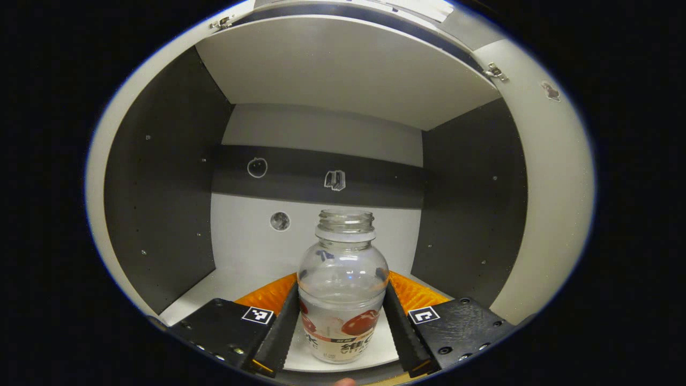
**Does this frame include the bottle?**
yes

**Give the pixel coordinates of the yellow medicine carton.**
no yellow medicine carton visible

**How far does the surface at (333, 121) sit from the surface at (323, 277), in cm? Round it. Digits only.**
34

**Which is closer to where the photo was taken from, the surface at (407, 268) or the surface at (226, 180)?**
surface at (226, 180)

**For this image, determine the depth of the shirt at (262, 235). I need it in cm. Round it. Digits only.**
not visible

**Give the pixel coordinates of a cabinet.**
(322, 69)

